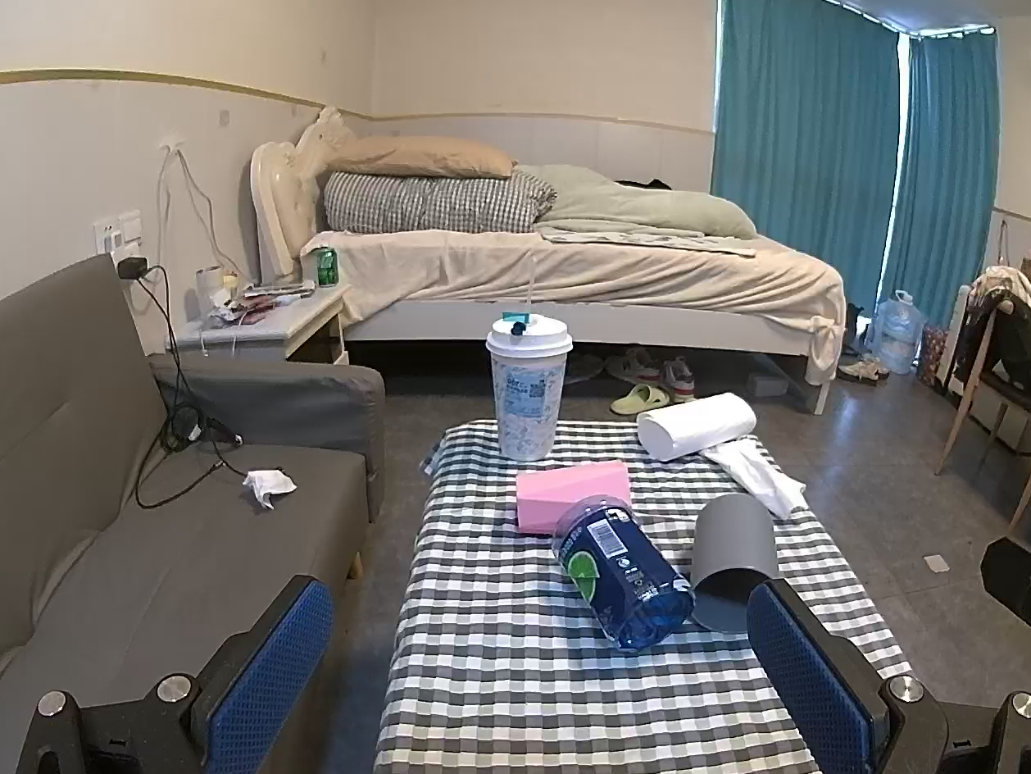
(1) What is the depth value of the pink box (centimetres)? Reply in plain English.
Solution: The depth of the pink box is 42.5 cm.
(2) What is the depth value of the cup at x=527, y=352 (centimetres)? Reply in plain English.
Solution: The depth of the cup at x=527, y=352 is 48.5 cm.
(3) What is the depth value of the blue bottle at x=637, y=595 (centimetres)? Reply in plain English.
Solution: The depth of the blue bottle at x=637, y=595 is 31.2 cm.
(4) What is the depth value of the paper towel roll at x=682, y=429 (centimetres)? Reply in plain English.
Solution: The depth of the paper towel roll at x=682, y=429 is 55.8 cm.
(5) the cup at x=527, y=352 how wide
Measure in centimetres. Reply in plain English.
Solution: The breadth of the cup at x=527, y=352 is about 7.1 cm.
